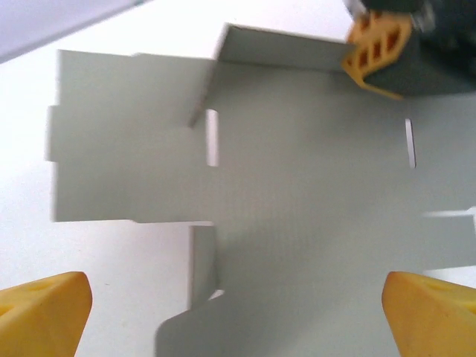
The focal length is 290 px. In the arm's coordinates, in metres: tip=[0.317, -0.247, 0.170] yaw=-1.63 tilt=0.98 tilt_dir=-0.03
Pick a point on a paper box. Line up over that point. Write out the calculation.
Paper box: pixel (297, 187)
Where the gripper would land: (251, 321)
Offset right in the picture ≈ 0.032 m
Offset up in the picture ≈ 0.069 m
Picture right, in the arm's axes = (cos(yaw), sin(yaw)) = (cos(-1.63), sin(-1.63)) = (-0.059, -0.998)
Picture up, in the arm's axes = (-sin(yaw), cos(yaw)) = (0.998, -0.059)
Move = offset right * picture right + offset up * picture up = 0.032 * (-0.059, -0.998) + 0.069 * (0.998, -0.059) = (0.067, -0.036) m
New position = tip + move = (0.317, -0.247) + (0.067, -0.036) = (0.384, -0.283) m
Length of the move = sqrt(0.067^2 + (-0.036)^2) = 0.076 m
Lined up before moving (within 0.02 m)? 0.076 >= 0.02, so no
